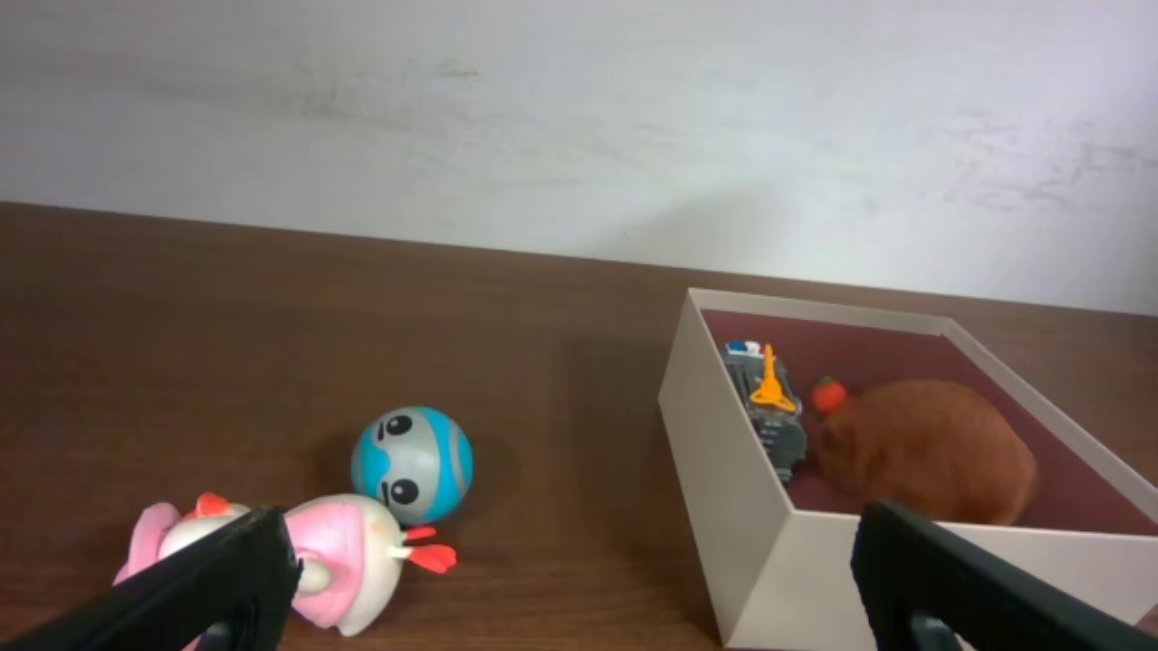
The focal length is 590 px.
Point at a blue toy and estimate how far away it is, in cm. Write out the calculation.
Pixel: (411, 463)
Edge pixels: (367, 429), (462, 496)
Size in pixels = sqrt((462 - 367)^2 + (496 - 429)^2) = 116 px
Real size ≈ 5.5 cm
Depth = focal length * real size / size in pixels = 590 * 5.5 / 116 = 28.0 cm
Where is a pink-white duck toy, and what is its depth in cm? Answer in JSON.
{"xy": [348, 536], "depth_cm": 23.3}
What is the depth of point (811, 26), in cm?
54.5
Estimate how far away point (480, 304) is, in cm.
51.5
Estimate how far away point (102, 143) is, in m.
0.532
